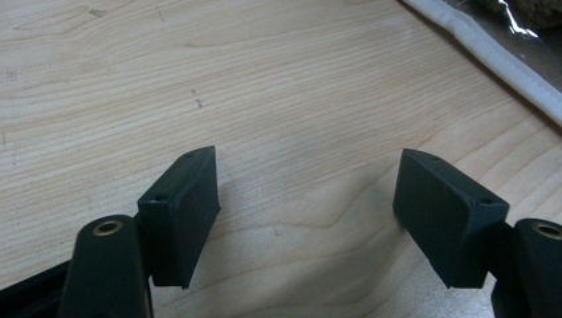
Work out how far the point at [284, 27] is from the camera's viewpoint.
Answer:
153 mm.
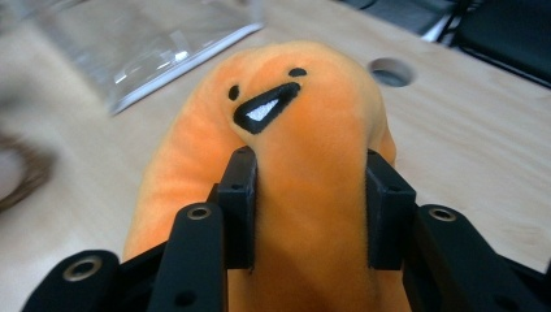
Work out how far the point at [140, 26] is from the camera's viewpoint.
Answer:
355 mm.
